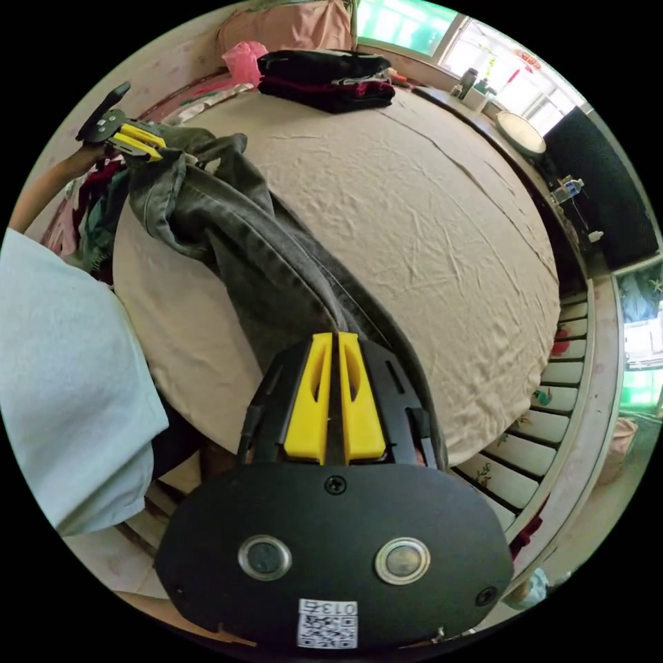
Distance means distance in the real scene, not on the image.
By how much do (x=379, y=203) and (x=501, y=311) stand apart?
0.29 m

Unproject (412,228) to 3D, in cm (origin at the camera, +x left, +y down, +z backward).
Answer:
(-12.7, -17.3, -26.6)

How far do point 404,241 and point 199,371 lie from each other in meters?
0.34

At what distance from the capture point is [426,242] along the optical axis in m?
0.27

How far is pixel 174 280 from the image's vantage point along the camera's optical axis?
0.711 ft

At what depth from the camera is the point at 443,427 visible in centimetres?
25.1

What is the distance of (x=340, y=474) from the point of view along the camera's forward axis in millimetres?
48

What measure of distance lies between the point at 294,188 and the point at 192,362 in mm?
293

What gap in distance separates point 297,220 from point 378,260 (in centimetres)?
12.5

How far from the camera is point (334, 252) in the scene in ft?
0.81

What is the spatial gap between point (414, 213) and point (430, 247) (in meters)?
0.07

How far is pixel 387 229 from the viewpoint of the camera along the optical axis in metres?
0.26

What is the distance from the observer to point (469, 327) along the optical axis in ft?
0.88

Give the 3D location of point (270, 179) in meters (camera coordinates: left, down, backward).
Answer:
(0.102, -0.256, -0.244)

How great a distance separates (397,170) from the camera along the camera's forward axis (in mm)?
274

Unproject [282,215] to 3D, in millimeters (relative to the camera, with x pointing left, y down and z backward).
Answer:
(72, -173, -239)

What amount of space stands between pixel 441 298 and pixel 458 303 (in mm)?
35

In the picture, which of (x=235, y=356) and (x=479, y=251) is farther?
(x=479, y=251)

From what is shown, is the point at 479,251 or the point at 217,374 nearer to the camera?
the point at 217,374

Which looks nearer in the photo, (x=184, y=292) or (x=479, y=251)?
(x=184, y=292)

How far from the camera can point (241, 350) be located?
0.729ft
